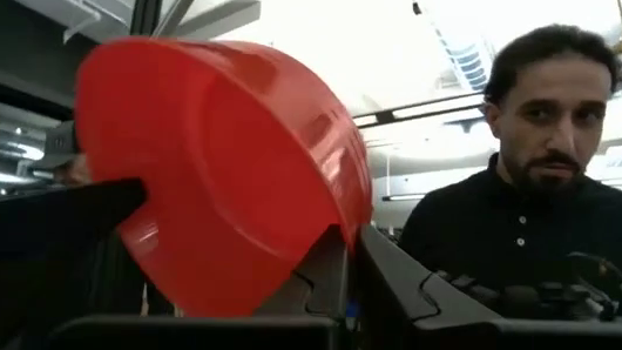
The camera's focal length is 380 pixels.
1. depth of the surface at (200, 24)
A: 496.0 cm B: 830.2 cm C: 296.3 cm
C
2. how about the surface at (589, 39), is it farther than 40 cm from the camera
A: No B: Yes
B
3. Distance of the dark shirt located at (543, 217) from camera < 40 cm?
A: No B: Yes
A
4. Which one's further back, the surface at (150, 14) or the surface at (350, 78)?
A: the surface at (150, 14) B: the surface at (350, 78)
B
5. is the surface at (263, 270) behind the surface at (187, 47) depth-wise
A: No B: Yes
B
6. Quick check: how far is the surface at (187, 47) from the dark shirt located at (543, 217)?
A: 24.8 cm B: 35.6 cm C: 72.9 cm D: 50.9 cm
C
7. In the actual world, the surface at (150, 14) is how far from the surface at (200, 24)?
A: 256.4 cm B: 366.2 cm
A
